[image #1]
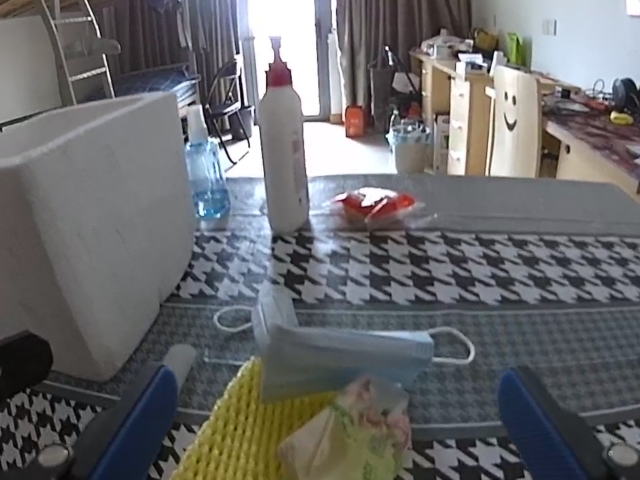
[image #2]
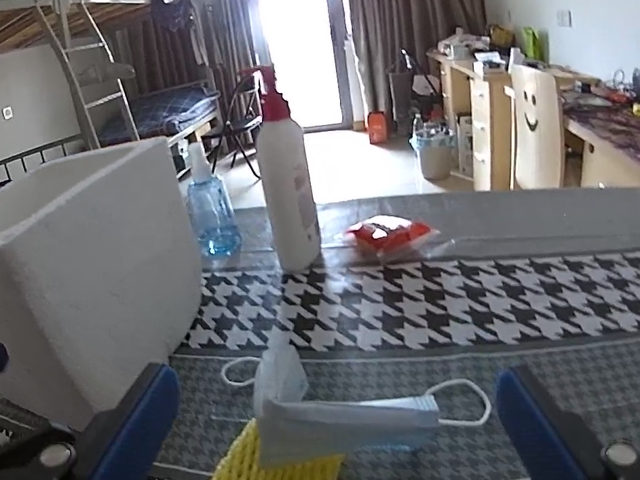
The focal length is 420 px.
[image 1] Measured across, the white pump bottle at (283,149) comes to 1.6 inches.
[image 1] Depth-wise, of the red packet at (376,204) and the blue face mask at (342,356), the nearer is the blue face mask.
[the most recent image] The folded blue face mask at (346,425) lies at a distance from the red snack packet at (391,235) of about 9.2 inches.
